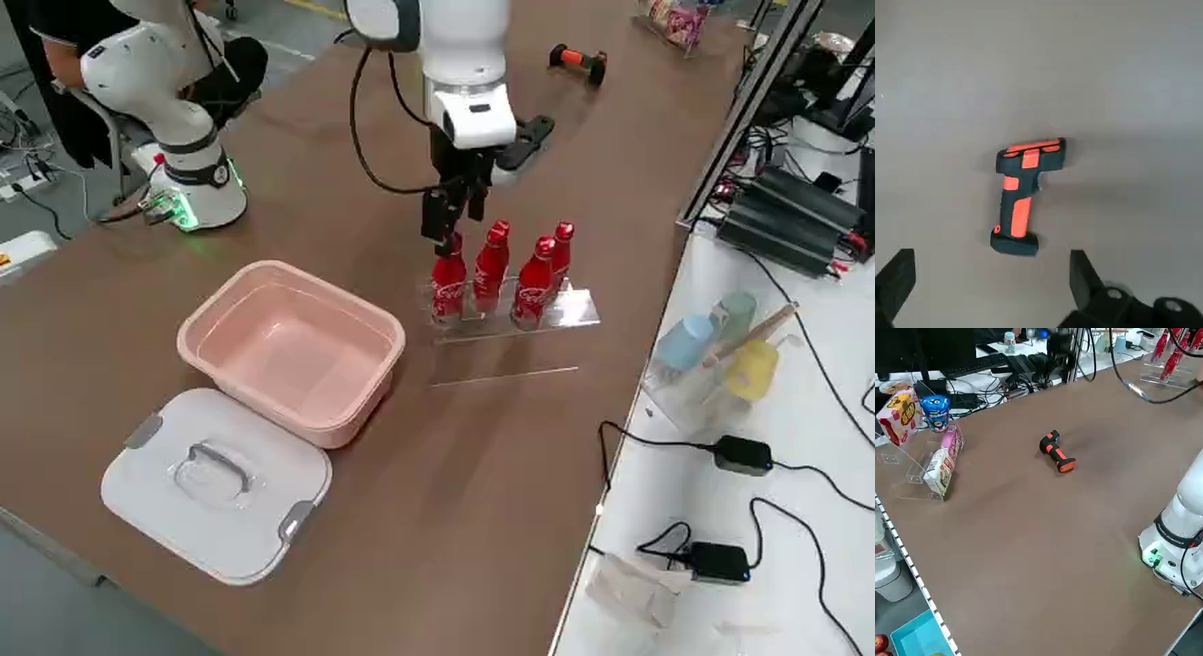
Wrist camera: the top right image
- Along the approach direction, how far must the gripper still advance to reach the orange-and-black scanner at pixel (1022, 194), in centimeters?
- That'd be 23.5cm.
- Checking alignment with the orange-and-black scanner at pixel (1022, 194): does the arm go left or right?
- The orange-and-black scanner at pixel (1022, 194)? right.
